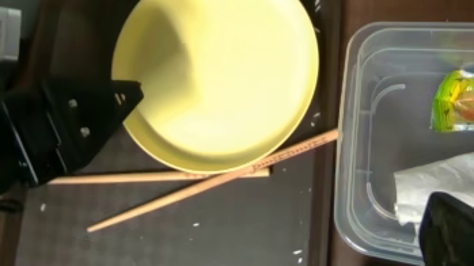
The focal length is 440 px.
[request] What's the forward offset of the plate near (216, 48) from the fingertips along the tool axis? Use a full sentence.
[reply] Along the gripper's pointing direction, the plate lies ahead of the fingertips by 0.297 metres.
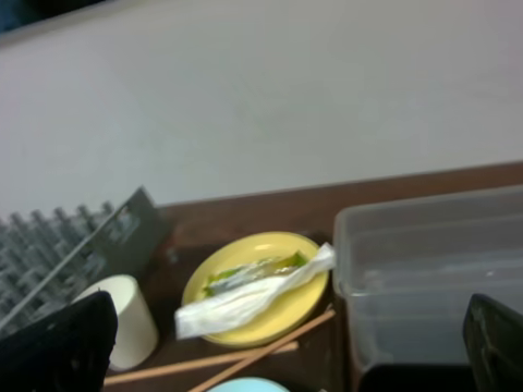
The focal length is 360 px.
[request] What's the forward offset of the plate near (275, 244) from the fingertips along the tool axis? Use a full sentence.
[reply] Along the gripper's pointing direction, the plate near (275, 244) lies ahead of the fingertips by 0.365 metres.
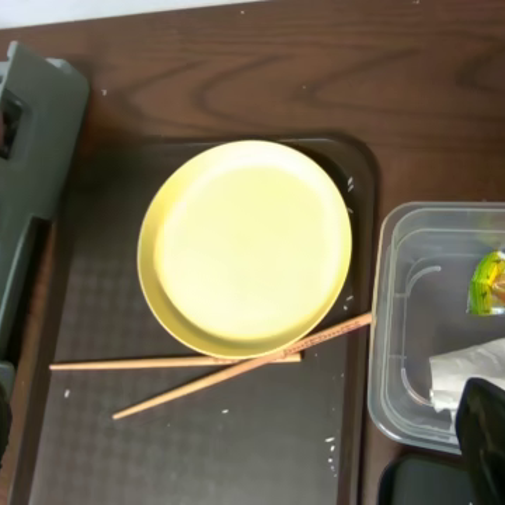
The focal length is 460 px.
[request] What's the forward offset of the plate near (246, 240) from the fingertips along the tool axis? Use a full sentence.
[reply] Along the gripper's pointing direction, the plate lies ahead of the fingertips by 0.291 metres.
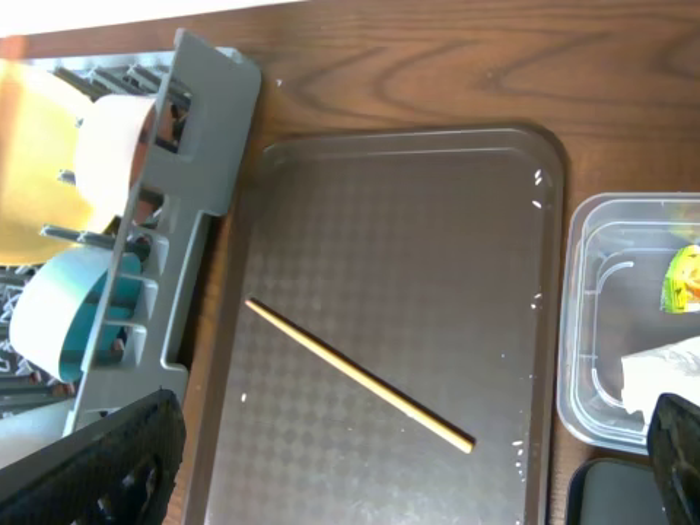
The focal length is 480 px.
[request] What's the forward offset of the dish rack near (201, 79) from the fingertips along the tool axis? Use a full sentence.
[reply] Along the gripper's pointing direction, the dish rack lies ahead of the fingertips by 0.379 metres.
